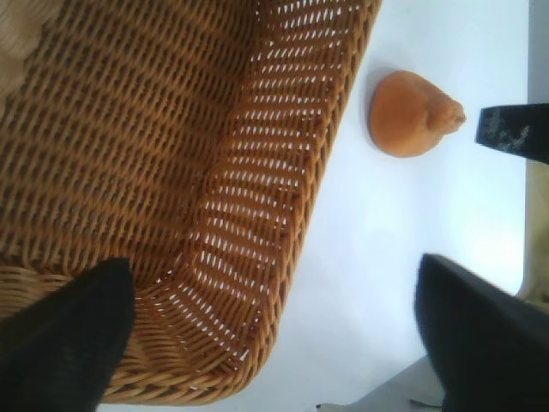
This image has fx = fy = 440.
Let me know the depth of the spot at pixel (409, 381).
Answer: 50.4 cm from the camera.
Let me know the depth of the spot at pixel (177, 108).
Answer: 28.1 cm from the camera.
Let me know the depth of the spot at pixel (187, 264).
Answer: 28.9 cm from the camera.
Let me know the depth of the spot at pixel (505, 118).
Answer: 23.9 cm from the camera.
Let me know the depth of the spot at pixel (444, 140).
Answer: 50.2 cm from the camera.
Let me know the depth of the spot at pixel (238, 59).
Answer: 30.5 cm from the camera.
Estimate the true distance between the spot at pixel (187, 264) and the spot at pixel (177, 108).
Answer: Best guess: 10.1 cm.
